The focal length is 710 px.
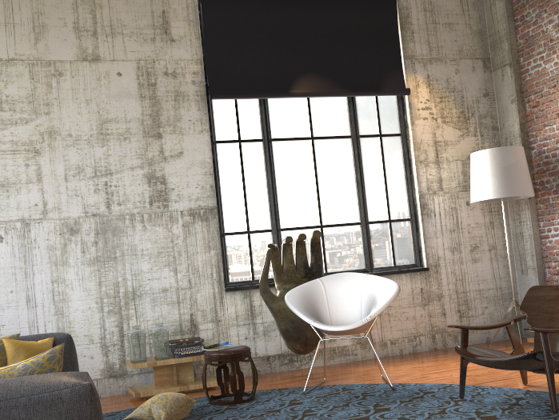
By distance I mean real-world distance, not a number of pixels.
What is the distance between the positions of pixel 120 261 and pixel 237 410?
2.31 m

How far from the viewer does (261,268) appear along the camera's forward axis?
7950 mm

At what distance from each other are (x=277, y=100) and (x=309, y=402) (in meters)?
3.75

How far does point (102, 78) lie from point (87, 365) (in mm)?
3000

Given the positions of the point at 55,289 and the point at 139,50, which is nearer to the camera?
the point at 55,289

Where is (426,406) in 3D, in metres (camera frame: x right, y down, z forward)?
(1.10, 1.47, 5.32)

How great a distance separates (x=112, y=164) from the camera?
7407 mm

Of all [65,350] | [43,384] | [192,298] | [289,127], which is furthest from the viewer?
[289,127]

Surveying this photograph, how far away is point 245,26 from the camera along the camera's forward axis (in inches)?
318

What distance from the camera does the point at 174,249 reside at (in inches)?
296

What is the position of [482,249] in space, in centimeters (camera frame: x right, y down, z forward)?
(248, 48, 883)

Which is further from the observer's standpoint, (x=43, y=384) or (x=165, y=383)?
(x=165, y=383)

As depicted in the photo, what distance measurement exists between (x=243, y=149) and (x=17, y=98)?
8.11 feet

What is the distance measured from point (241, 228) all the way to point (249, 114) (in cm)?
131

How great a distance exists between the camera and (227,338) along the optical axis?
300 inches

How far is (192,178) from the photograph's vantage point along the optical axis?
25.2 feet

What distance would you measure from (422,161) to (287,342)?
287 cm

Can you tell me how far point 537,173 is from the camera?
8.65m

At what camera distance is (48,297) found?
7.03 meters

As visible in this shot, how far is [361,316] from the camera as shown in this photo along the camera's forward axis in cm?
673

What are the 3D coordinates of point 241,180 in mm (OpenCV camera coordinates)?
(-426, -332, 7990)

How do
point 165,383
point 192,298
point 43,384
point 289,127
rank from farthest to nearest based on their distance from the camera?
point 289,127
point 192,298
point 165,383
point 43,384

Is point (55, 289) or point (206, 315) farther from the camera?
point (206, 315)
